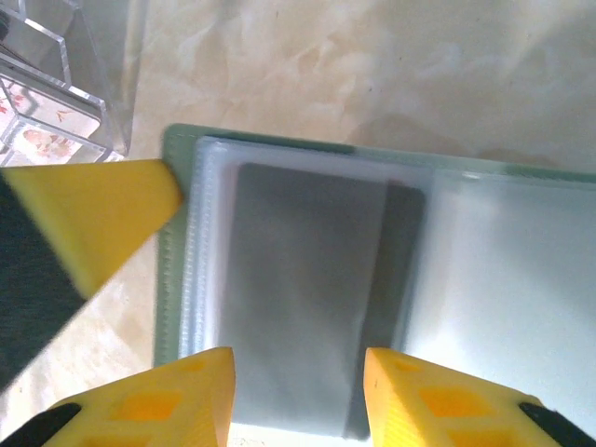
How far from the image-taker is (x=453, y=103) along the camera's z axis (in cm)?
10.5

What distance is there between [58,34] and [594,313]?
28.4 cm

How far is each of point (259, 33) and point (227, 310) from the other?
0.342 ft

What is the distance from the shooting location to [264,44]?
0.455 feet

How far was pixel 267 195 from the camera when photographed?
0.326 ft

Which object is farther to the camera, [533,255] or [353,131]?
[353,131]

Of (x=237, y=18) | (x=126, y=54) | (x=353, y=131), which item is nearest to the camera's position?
(x=353, y=131)

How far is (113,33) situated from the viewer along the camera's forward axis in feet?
0.625

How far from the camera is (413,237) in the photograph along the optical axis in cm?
9.6

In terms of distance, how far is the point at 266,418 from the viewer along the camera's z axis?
115mm

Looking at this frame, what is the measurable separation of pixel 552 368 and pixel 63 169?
0.135 metres

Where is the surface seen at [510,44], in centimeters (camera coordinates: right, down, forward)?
(5.6, -4.9, 9.6)

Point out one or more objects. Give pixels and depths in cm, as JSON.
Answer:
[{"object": "dark grey credit card", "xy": [307, 270], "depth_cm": 10.0}, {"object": "card holder", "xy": [178, 242], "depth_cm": 11.2}]

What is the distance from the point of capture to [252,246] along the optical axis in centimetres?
10.2

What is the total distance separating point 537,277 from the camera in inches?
3.83

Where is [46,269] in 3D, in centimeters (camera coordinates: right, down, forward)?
(-5.8, 1.0, 8.4)

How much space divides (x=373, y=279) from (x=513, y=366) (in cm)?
4.8

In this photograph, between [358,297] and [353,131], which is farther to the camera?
[353,131]
